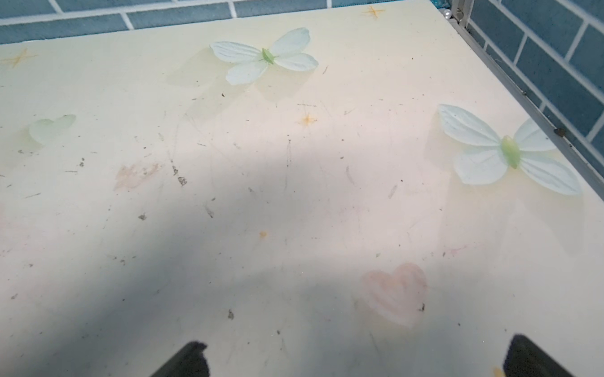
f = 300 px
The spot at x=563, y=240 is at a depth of 16.4 cm.
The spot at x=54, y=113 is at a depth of 29.5 cm.
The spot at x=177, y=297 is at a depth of 18.0 cm.
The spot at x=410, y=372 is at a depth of 14.0 cm.
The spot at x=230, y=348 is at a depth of 16.0 cm.
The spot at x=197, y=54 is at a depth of 33.3 cm.
